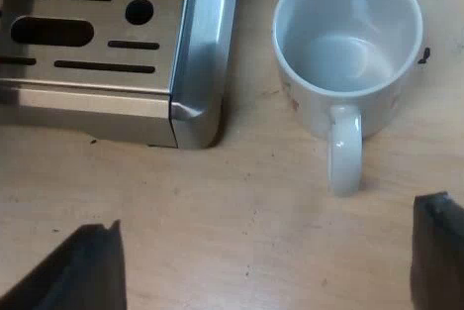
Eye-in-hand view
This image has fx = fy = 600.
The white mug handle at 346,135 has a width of 1.7 centimetres.
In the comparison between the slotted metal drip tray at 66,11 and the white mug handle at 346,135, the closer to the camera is the white mug handle.
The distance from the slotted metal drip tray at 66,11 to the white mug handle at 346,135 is 20.2 centimetres.
